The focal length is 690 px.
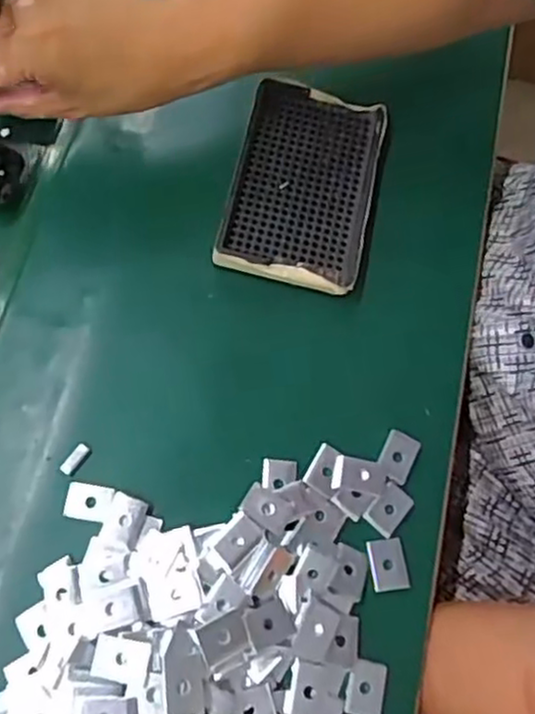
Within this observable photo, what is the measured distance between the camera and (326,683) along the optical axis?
1.312ft

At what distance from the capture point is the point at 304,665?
15.67 inches

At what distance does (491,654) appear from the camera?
1.223 ft

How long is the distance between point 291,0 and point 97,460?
293 mm

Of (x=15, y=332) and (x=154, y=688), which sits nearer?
(x=154, y=688)

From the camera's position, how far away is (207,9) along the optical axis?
377mm

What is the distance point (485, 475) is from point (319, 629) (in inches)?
8.19

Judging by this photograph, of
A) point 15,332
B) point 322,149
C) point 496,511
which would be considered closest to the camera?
point 15,332

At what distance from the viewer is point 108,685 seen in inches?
13.86

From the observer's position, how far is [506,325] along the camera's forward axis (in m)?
0.46

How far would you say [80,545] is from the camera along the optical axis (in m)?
0.40

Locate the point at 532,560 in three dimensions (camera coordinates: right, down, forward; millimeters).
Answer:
(188, 143, 535)

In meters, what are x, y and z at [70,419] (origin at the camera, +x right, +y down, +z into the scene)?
(-0.123, 0.037, 0.418)

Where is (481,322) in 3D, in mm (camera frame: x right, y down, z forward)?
(140, -26, 474)

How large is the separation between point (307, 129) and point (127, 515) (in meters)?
0.29

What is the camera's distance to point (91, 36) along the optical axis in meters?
0.36

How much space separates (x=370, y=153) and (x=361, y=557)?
0.869 feet

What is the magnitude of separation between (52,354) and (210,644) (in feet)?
0.63

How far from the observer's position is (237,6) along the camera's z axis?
1.246 feet

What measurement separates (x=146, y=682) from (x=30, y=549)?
10.0 cm

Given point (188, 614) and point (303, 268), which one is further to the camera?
point (303, 268)

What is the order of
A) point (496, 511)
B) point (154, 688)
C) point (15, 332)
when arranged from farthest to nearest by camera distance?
point (496, 511) > point (15, 332) > point (154, 688)

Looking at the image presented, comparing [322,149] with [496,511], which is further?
[496,511]
